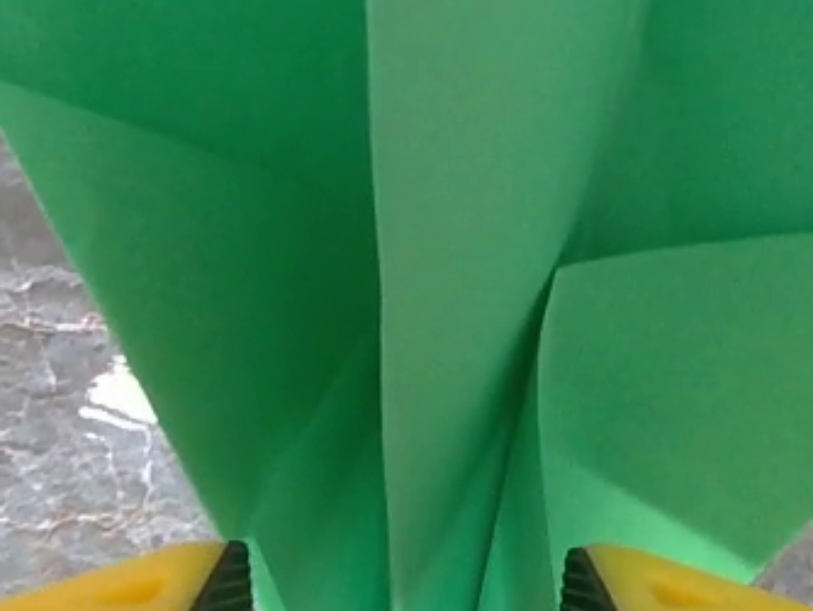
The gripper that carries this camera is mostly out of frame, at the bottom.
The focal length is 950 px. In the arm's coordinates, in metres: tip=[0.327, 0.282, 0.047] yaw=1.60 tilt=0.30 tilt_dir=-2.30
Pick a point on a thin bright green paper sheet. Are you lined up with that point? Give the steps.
Thin bright green paper sheet: at (548, 76)
Spot straight below the gripper: (415, 562)
Gap right in the image ≈ 0.011 m
Gap up in the image ≈ 0.049 m
Image right, in the arm's axes = (cos(yaw), sin(yaw)) = (cos(1.60), sin(1.60)) = (-0.029, 1.000)
Image up, in the arm's axes = (-sin(yaw), cos(yaw)) = (-1.000, -0.029)
Move = gap right * image right + gap up * image up = 0.011 * (-0.029, 1.000) + 0.049 * (-1.000, -0.029) = (-0.049, 0.010) m
New position = tip + move = (0.327, 0.282) + (-0.049, 0.010) = (0.278, 0.292) m
Length of the move = sqrt((-0.049)^2 + 0.010^2) = 0.050 m
Lined up (within 0.02 m)? 0.050 >= 0.02, so no
